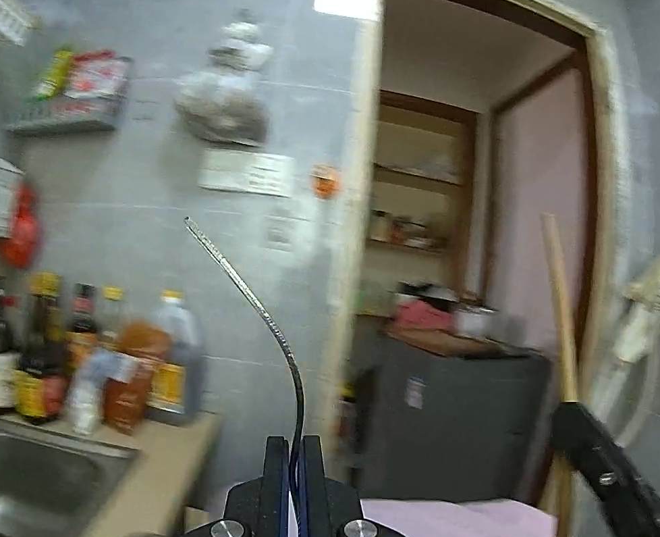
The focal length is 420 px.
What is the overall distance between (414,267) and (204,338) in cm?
160.6

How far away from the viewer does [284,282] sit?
2.710ft

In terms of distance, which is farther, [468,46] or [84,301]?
[468,46]

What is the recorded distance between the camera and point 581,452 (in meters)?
0.124

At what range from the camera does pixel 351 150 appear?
848 millimetres

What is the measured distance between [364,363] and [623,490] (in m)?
2.119

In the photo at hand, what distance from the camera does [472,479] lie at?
1.264m

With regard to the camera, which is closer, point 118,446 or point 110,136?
point 118,446

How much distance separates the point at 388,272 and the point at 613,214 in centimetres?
138.0

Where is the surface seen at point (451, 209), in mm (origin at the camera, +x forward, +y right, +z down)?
(2247, 681, -347)

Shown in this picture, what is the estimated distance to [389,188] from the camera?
2250 mm

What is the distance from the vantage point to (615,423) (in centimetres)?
89.1

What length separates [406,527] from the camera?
1.507ft

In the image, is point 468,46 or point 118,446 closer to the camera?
point 118,446

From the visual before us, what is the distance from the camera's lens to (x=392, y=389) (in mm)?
1495

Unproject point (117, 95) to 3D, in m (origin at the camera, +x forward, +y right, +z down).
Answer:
(0.744, -0.432, -0.388)

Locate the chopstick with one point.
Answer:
[567,348]

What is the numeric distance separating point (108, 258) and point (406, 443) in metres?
1.072

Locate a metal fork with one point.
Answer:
[279, 332]
